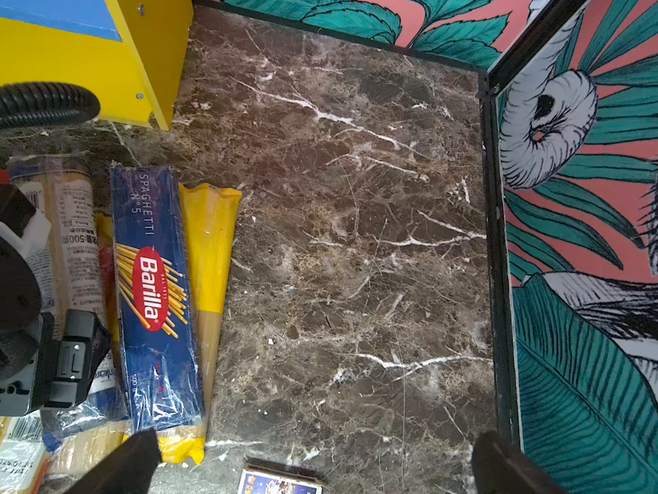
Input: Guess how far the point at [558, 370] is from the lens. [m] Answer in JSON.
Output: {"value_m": 0.452}
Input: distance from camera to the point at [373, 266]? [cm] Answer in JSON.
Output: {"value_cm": 46.1}
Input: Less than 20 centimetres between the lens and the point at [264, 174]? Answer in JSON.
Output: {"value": false}
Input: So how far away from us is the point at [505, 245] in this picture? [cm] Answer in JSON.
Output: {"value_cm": 58.2}
